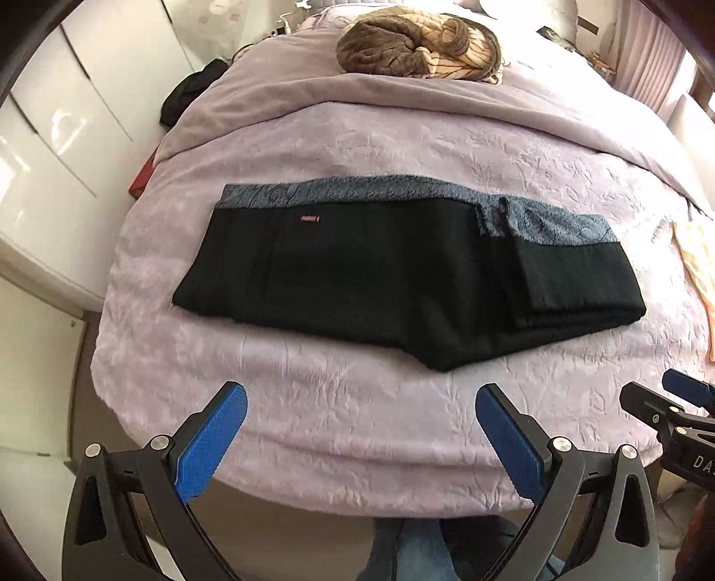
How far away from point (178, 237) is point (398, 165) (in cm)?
32.4

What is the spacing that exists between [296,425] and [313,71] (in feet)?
1.920

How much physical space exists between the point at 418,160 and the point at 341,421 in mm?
324

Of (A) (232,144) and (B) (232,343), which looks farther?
(A) (232,144)

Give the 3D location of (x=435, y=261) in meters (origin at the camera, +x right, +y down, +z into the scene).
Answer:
(0.081, -0.044, 0.274)

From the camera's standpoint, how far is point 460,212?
0.286 metres

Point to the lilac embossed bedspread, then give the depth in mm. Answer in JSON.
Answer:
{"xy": [357, 147], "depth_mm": 342}

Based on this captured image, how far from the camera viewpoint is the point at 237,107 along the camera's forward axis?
397 mm

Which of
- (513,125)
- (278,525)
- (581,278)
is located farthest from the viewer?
(278,525)

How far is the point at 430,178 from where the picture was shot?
1.007 feet

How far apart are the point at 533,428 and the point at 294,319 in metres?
0.235

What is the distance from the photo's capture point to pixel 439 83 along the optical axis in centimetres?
34.7

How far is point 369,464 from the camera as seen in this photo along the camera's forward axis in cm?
21.5

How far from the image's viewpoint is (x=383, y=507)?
199mm

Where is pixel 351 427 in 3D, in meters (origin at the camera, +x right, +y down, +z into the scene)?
(-0.004, 0.109, 0.229)

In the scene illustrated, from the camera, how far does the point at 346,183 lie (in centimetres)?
32.1

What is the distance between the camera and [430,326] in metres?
0.248

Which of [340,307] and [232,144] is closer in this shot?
[340,307]
